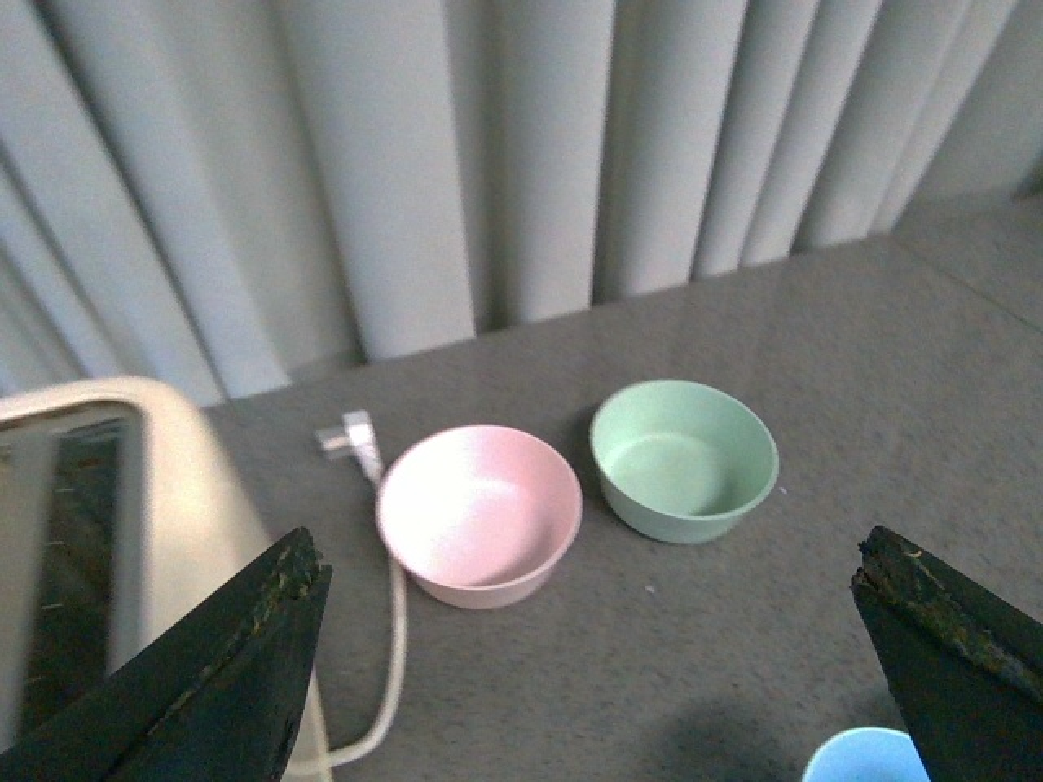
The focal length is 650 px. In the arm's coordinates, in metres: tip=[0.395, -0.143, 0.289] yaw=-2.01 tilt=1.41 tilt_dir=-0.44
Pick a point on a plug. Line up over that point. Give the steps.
Plug: at (347, 437)
Spot straight below the gripper: below the image
Error right in the image: about -0.125 m
Error up in the image: about 0.274 m
Image right, in the arm's axes = (cos(yaw), sin(yaw)) = (cos(-2.01), sin(-2.01)) = (-0.425, -0.905)
Image up, in the arm's axes = (-sin(yaw), cos(yaw)) = (0.905, -0.425)
Move = error right * image right + error up * image up = -0.125 * (-0.425, -0.905) + 0.274 * (0.905, -0.425) = (0.301, -0.003) m
Target = tip + move = (0.395, -0.143) + (0.301, -0.003) = (0.696, -0.146) m
Distance to move = sqrt(0.301^2 + (-0.003)^2) = 0.301 m
Lined up already (within 0.02 m)? 0.301 >= 0.02, so no
